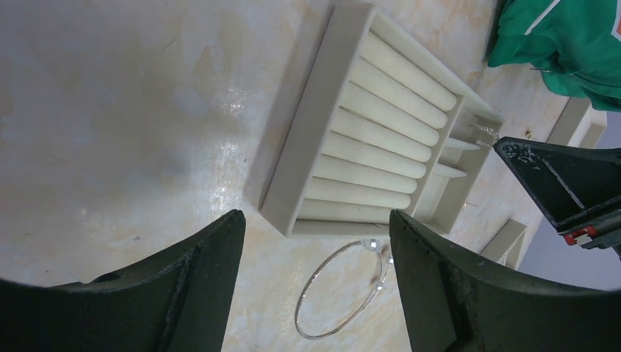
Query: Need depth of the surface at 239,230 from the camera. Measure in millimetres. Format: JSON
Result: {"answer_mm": 137}
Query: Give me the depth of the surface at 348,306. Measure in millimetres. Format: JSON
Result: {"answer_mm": 320}
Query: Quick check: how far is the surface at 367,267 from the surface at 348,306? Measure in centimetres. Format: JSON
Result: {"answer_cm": 4.6}
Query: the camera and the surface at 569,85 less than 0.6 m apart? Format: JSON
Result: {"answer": true}
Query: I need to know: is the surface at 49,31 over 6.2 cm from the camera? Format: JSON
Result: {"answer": true}
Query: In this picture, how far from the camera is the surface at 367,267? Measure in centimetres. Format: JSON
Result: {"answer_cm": 31.4}
